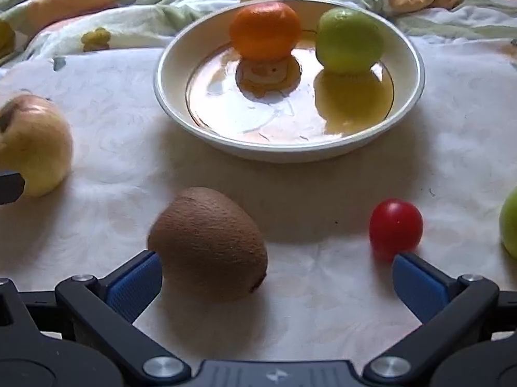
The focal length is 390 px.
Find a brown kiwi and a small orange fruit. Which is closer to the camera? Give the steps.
Brown kiwi: pixel (207, 243), depth: about 16.9 cm
Small orange fruit: pixel (265, 31), depth: about 28.3 cm
Depths: 16.9 < 28.3
Closer to the camera: brown kiwi
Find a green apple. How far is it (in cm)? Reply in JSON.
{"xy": [348, 38], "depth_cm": 26.1}
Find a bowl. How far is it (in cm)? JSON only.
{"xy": [196, 45], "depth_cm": 30.8}
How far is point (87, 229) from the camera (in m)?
0.217
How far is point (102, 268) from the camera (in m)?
0.199
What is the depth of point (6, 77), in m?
0.345
